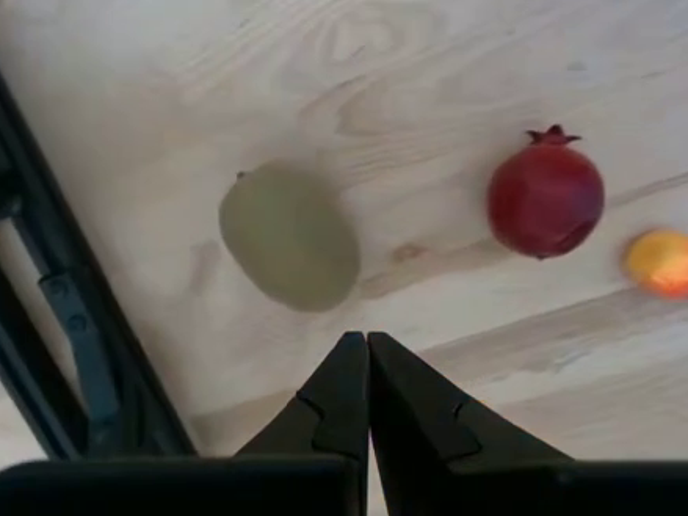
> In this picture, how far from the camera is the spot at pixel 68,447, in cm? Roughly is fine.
26 centimetres
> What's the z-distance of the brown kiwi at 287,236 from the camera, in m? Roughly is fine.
0.20 metres
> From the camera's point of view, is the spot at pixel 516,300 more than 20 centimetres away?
Yes
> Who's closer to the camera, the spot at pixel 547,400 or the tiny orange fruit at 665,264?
The tiny orange fruit at 665,264
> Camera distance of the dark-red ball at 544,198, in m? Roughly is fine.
0.20 metres
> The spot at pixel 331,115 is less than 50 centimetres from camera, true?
Yes
